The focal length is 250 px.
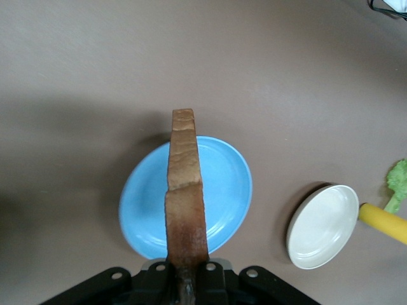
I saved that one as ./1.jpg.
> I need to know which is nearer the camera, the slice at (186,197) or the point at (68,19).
The slice at (186,197) is closest.
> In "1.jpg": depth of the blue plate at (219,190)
Around 39.5 centimetres.
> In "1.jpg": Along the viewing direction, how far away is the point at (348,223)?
I'd estimate 55.9 centimetres.
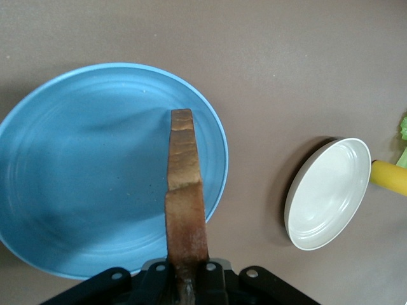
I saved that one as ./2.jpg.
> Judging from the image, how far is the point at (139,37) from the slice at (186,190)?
That's roughly 15.8 centimetres.
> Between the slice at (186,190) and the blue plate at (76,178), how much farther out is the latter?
Roughly 9.6 centimetres farther from the camera.
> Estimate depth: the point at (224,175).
The camera is 27.7 centimetres from the point at (224,175).
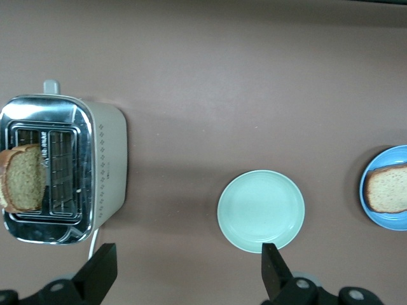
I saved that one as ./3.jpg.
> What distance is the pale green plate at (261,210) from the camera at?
Approximately 58.0 centimetres.
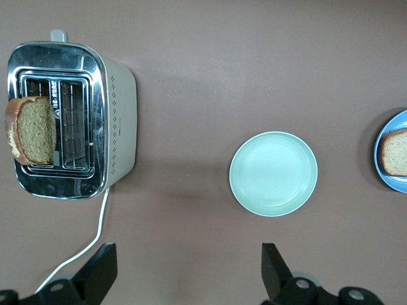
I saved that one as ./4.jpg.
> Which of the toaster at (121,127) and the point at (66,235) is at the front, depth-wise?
The toaster at (121,127) sits closer.
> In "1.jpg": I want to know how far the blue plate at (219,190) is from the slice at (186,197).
They're about 28.5 centimetres apart.
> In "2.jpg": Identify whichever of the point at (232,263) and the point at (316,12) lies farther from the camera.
I think the point at (232,263).
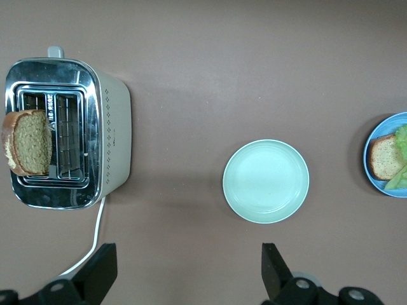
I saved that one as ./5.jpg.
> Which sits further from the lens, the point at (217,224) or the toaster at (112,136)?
Farther: the point at (217,224)
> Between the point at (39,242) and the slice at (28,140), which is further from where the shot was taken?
The point at (39,242).
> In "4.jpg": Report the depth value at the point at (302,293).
Its depth is about 9.8 centimetres.
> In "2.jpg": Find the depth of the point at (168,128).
Maybe 24.0 centimetres.
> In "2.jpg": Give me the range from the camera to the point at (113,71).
Estimated at 18.8 centimetres.
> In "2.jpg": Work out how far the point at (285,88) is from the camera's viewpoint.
Around 30.9 centimetres.
